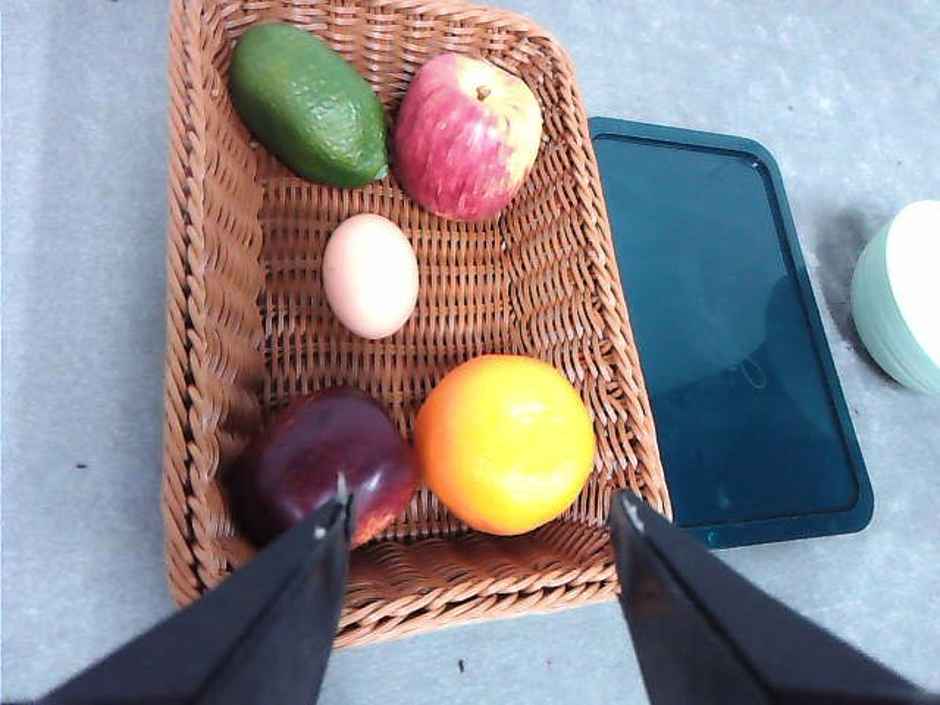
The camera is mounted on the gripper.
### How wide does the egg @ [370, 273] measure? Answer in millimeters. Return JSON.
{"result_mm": 43}

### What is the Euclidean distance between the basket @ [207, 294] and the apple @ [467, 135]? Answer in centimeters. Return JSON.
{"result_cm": 13.3}

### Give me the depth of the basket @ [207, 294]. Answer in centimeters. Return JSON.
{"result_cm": 25.4}

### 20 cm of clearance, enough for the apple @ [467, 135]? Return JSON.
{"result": true}

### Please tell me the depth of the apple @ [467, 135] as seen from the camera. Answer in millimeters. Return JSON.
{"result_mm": 303}

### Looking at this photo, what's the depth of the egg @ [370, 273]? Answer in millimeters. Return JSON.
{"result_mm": 294}

